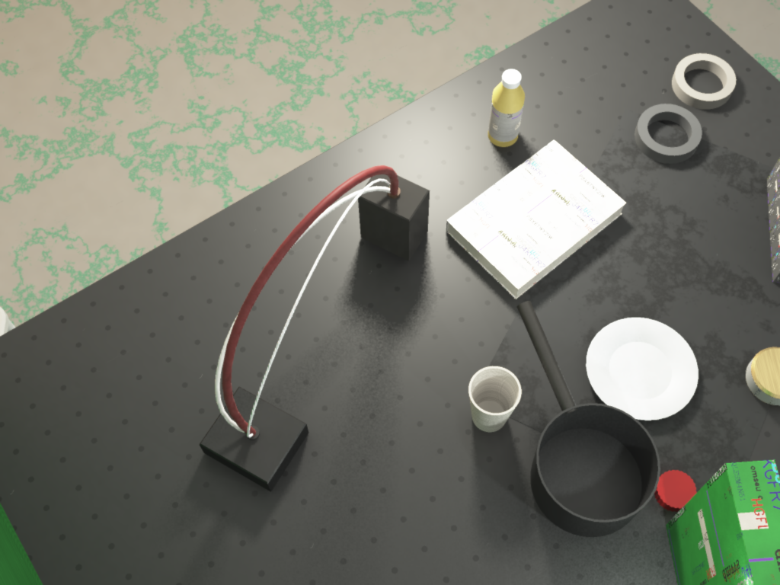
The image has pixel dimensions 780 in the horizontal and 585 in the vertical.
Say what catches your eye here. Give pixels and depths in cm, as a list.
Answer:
- pot [588,456]: 145.6 cm
- cup [493,397]: 148.7 cm

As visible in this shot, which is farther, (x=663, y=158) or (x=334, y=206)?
(x=663, y=158)

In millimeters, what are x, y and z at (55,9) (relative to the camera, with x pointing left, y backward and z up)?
(1051, -3097, 890)

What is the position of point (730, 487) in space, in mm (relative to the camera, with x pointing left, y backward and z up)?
(-395, -1140, -226)

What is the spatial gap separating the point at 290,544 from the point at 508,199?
0.65 metres

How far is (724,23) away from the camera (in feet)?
9.98

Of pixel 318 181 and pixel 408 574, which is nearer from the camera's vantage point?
pixel 408 574

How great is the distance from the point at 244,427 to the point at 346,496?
183mm

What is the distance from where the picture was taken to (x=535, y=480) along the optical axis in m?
1.39

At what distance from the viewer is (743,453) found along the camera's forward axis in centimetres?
146.0

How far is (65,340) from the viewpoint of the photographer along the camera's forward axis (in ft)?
5.11

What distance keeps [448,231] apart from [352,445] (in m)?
0.40

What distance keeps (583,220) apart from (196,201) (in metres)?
1.45

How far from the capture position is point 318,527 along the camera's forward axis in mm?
1417

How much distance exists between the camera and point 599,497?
142.8 cm

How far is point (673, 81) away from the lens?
1765 mm

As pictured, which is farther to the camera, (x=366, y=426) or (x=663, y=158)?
(x=663, y=158)

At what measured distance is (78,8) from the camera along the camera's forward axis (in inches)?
121.95
